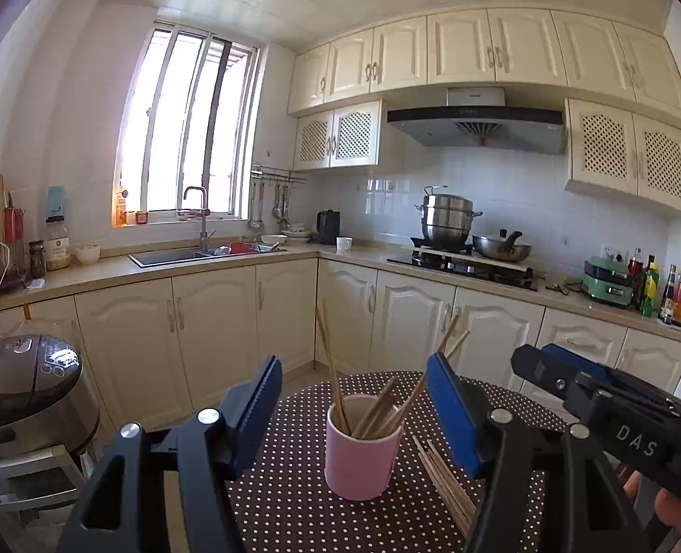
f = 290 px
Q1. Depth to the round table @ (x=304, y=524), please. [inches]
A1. 8.6 inches.

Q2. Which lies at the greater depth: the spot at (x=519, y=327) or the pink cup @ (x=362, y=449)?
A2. The spot at (x=519, y=327).

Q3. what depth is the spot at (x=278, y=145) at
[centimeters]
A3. 195.4 centimeters.

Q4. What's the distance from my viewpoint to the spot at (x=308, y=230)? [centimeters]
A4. 210.6 centimeters.

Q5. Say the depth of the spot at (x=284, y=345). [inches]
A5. 61.5 inches.

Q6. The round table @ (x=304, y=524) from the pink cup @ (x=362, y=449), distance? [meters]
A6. 0.117 meters.

